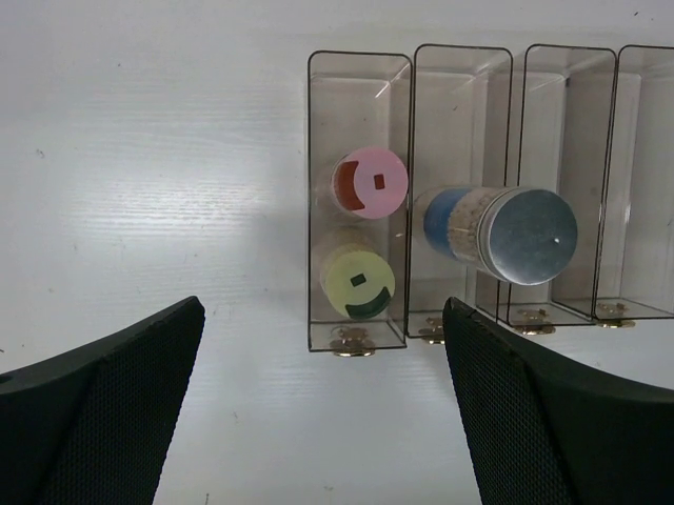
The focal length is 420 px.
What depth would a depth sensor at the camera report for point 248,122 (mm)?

355 millimeters

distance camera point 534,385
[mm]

78 millimeters

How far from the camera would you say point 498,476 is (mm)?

95 millimeters

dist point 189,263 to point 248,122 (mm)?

134 millimeters

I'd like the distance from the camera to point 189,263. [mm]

366 millimeters

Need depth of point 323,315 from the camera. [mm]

386 millimeters

